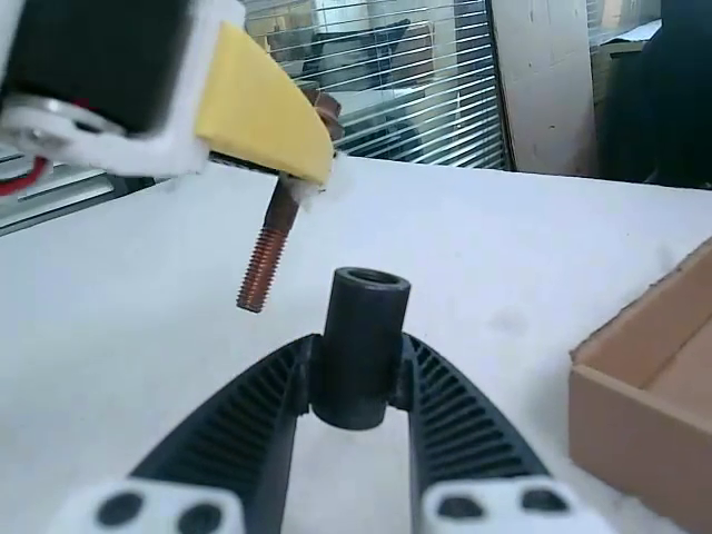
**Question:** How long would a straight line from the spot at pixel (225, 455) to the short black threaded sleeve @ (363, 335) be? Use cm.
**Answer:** 4.2 centimeters

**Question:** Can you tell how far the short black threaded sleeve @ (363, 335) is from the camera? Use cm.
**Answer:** 11.7 centimeters

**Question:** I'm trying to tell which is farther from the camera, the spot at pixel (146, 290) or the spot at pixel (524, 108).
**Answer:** the spot at pixel (524, 108)

